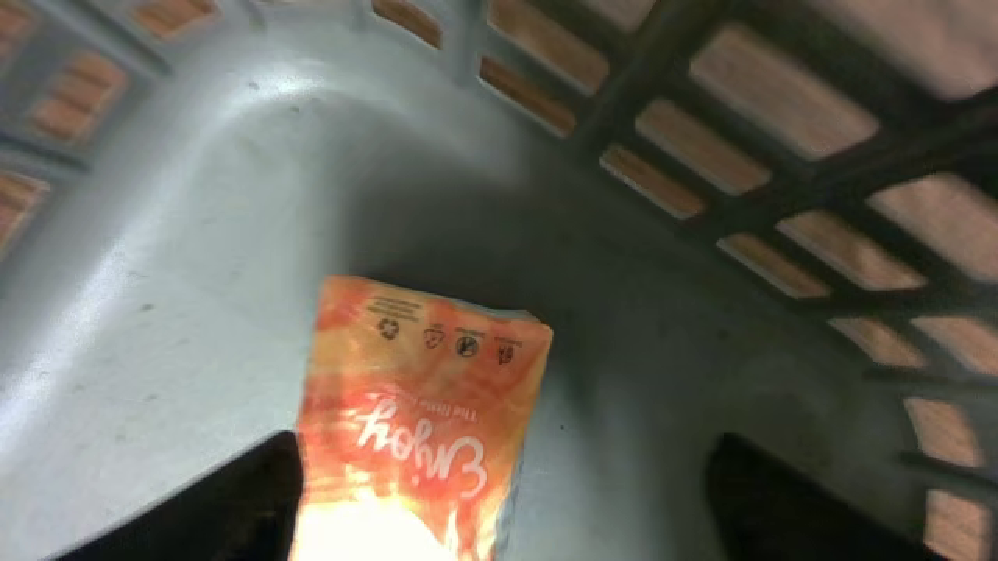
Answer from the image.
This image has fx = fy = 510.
How much more forward travel do the fingers need to be level with the orange packet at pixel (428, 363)? No need to be exact. Reply in plain English.
Approx. 19 millimeters.

How far sideways must you move the gripper to be aligned with the orange packet? No need to be exact. Reply in plain English.
15 millimeters to the left, approximately.

